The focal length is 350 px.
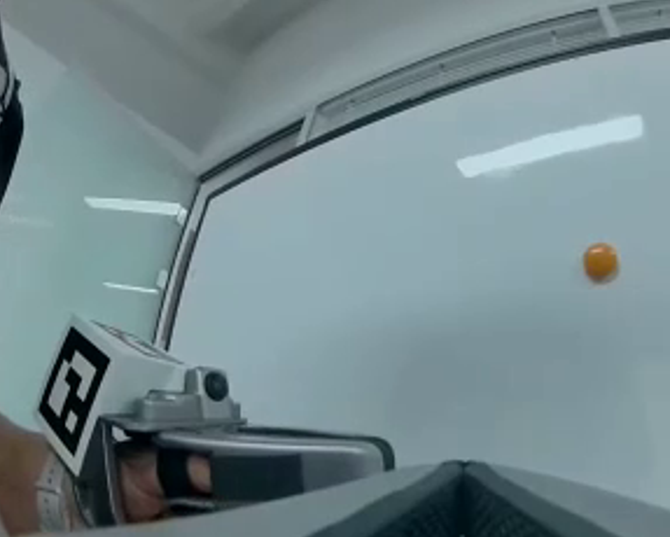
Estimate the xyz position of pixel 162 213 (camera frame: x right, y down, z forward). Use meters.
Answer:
(-0.893, -0.279, 1.861)

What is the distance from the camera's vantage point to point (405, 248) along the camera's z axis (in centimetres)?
41.4

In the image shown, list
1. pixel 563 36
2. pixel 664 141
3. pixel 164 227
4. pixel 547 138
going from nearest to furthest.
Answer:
1. pixel 664 141
2. pixel 547 138
3. pixel 563 36
4. pixel 164 227

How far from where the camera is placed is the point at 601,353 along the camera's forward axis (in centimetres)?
22.4

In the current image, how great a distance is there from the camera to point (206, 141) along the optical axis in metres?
2.203

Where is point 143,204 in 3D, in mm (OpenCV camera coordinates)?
(-952, -313, 1772)

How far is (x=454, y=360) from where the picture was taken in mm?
319

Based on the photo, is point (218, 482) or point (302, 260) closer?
point (218, 482)

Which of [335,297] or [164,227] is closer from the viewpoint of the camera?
[335,297]

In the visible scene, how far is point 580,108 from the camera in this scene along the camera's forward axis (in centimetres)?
31.5

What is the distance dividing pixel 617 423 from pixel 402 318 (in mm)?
239

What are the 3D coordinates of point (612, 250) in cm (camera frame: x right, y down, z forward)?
(23.8, -1.9, 24.3)

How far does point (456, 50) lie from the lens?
3.383 ft

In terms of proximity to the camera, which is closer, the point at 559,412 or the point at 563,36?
the point at 559,412

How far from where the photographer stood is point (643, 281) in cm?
21.7

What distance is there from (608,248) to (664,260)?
52mm

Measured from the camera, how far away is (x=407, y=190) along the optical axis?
0.448m

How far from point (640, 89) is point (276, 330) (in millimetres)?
569

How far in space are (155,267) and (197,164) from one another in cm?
63.5

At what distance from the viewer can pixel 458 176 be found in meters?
0.399

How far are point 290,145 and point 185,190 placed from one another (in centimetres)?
73.4

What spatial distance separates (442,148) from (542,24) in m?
0.864

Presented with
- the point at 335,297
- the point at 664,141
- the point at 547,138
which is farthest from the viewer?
the point at 335,297
